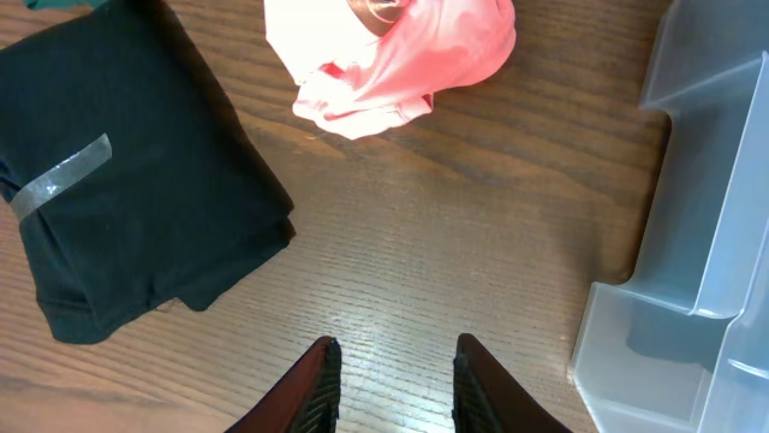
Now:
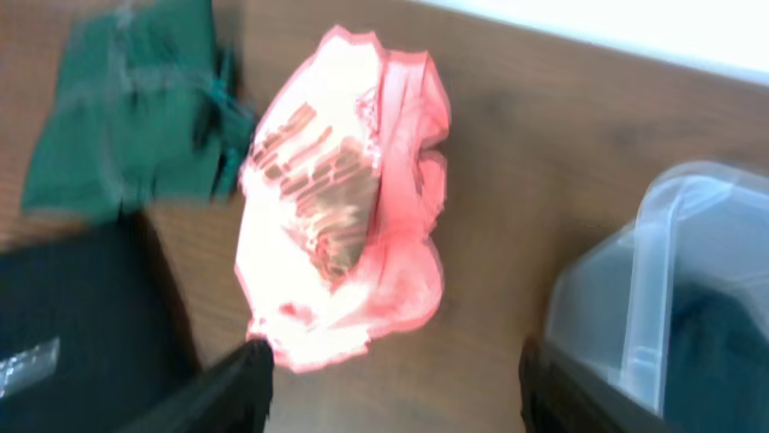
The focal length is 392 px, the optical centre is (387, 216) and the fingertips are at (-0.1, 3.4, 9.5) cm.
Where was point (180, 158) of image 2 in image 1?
out of view
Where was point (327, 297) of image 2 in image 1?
[376, 47]
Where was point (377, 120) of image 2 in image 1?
out of view
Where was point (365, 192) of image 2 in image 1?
out of view
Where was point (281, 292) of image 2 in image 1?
[322, 52]
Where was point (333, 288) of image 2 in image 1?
[381, 34]
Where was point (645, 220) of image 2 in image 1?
out of view
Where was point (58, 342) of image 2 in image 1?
[106, 137]
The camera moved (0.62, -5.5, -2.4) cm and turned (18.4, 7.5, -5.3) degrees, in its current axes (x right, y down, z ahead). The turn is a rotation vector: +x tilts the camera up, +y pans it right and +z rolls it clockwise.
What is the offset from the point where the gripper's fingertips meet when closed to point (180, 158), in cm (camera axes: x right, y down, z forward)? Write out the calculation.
Match in image 1: out of view, so can't triangulate
Estimated depth ≈ 25.1 cm
Right of the camera ≈ -13.4 cm
Down from the camera ≈ -3.8 cm
From the fingertips = (right, down, depth) − fingertips = (-13.4, -3.8, 25.1) − (-0.1, 3.4, 9.5) = (-13.3, -7.2, 15.6) cm
Between the fingers? no
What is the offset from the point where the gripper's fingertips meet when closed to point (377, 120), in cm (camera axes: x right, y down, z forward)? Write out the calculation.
Match in image 1: out of view, so can't triangulate
Estimated depth ≈ 26.8 cm
Right of the camera = (x − centre x) × depth ÷ focal length = (377 − 387) × 26.8 ÷ 392 = -0.7 cm
Down from the camera = (y − centre y) × depth ÷ focal length = (120 − 216) × 26.8 ÷ 392 = -6.6 cm
From the fingertips = (right, down, depth) − fingertips = (-0.7, -6.6, 26.8) − (-0.1, 3.4, 9.5) = (-0.6, -10.0, 17.3) cm
Between the fingers? no
